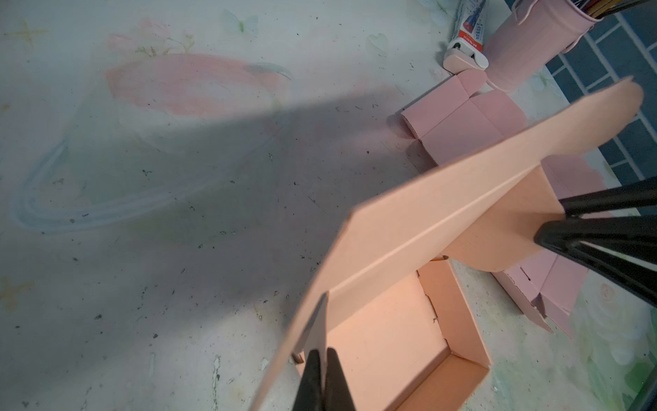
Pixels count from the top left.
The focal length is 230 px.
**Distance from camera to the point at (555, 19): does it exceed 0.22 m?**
yes

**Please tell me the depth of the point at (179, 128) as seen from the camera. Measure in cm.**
23.4 cm

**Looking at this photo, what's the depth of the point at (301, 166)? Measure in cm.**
26.2 cm

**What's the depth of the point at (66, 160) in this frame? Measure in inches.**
7.6 in

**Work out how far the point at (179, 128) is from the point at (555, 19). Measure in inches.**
19.3 in

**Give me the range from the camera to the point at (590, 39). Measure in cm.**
51.7 cm

